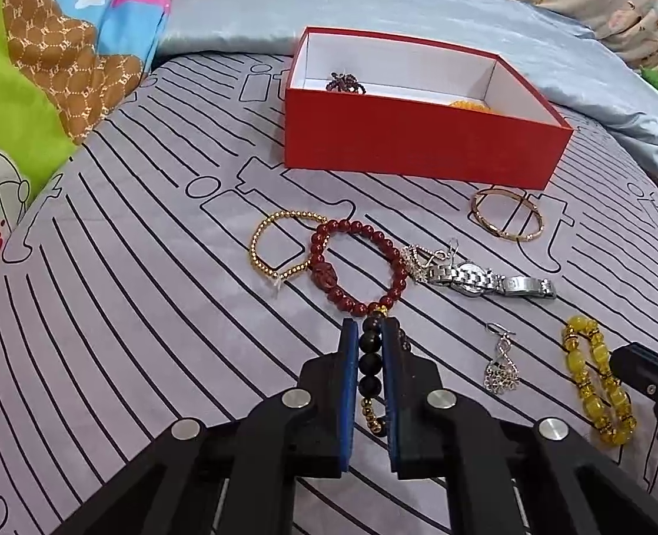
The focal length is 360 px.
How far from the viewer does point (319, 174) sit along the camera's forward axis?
264 mm

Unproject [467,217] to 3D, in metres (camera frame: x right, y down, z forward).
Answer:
(0.100, -0.036, 0.246)

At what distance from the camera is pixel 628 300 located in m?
0.20

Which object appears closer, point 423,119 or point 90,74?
point 423,119

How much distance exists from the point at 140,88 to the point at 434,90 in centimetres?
35.3

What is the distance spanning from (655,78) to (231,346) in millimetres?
1357

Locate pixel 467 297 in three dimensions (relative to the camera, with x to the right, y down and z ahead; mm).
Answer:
(82, 19, 205)

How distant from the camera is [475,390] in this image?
168 mm

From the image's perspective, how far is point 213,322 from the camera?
18.4 centimetres

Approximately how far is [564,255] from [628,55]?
1.27 meters

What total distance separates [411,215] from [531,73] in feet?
1.19

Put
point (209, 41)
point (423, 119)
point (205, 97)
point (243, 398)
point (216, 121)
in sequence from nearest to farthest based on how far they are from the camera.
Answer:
point (243, 398) → point (423, 119) → point (216, 121) → point (205, 97) → point (209, 41)

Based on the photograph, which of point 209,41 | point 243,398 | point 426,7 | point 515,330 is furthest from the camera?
point 426,7

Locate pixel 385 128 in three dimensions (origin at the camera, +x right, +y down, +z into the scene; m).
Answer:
(0.038, -0.096, 0.235)

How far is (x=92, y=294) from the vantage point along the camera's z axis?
0.18 metres

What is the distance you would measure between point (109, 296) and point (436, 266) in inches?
7.79

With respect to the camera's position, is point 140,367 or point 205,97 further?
point 205,97

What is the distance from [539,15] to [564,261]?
1.13m

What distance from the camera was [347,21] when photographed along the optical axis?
0.45m

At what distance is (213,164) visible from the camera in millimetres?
264

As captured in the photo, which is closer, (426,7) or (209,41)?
(209,41)

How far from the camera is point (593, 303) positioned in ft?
0.67

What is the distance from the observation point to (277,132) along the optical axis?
0.975ft
